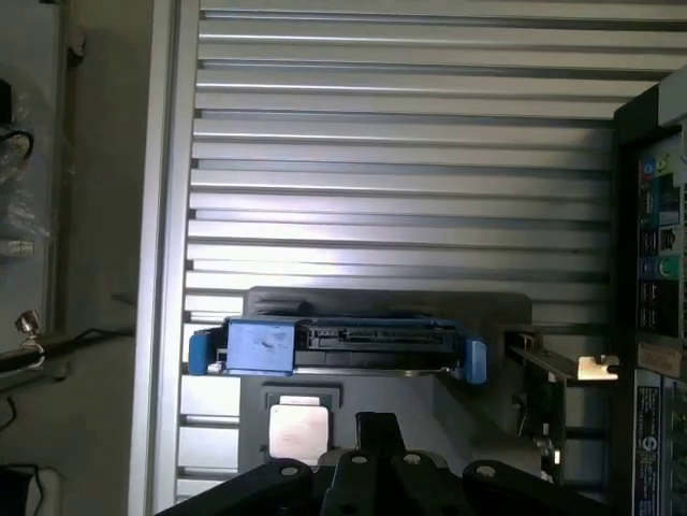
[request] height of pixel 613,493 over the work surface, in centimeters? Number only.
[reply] 1.7
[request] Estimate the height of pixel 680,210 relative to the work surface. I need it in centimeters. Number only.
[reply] 5.7
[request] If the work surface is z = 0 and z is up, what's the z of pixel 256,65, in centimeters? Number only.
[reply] 0.0
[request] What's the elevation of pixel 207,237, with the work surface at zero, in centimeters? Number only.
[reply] 0.0
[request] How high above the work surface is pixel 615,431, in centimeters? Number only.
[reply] 1.8
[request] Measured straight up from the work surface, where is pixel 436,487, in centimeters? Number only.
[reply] 23.6
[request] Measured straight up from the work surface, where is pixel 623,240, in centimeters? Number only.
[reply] 1.8
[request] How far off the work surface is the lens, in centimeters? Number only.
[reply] 32.8
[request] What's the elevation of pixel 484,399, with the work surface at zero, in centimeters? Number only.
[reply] 2.4
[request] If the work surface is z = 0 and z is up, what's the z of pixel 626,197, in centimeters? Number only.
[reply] 1.9
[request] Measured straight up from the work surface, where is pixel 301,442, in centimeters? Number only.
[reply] 2.3
